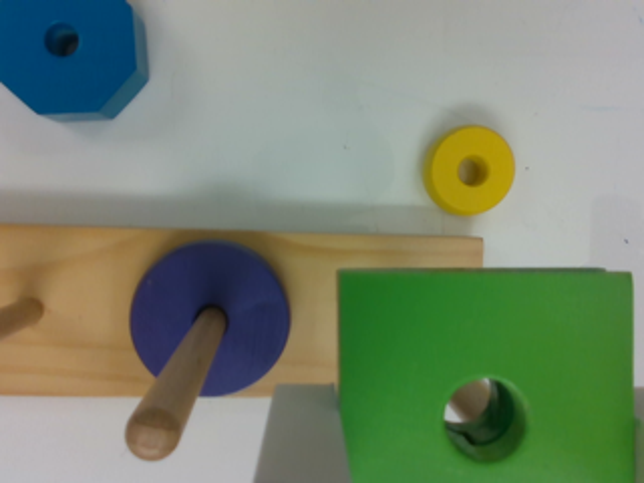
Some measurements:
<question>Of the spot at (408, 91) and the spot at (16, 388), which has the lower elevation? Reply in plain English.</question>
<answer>It's the spot at (408, 91).</answer>
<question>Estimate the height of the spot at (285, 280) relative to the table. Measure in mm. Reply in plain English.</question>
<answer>Its height is 20 millimeters.</answer>
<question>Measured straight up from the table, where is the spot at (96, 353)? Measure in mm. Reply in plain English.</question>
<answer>It's 20 millimeters up.</answer>
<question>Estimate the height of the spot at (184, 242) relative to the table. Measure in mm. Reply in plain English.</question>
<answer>It's 22 millimeters up.</answer>
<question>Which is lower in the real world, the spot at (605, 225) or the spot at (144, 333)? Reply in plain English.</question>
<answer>It's the spot at (605, 225).</answer>
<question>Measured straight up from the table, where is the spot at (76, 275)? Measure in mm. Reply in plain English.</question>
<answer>Its height is 21 millimeters.</answer>
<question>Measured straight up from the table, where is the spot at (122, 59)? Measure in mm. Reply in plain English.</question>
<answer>It's 27 millimeters up.</answer>
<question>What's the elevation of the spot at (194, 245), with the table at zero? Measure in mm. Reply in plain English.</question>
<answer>Its height is 39 millimeters.</answer>
